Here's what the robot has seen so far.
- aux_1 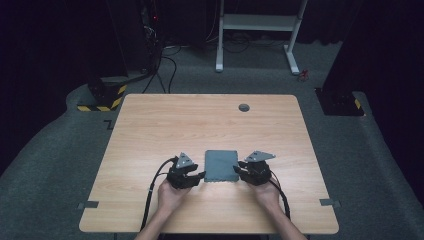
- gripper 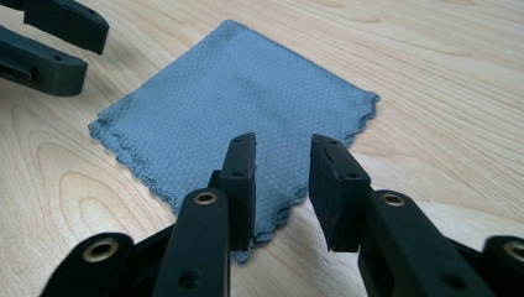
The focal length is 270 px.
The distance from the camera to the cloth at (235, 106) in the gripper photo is 16 cm.
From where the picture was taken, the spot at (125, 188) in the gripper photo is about 14 cm away.
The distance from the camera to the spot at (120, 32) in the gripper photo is 21 cm.
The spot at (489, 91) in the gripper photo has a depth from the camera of 16 cm.
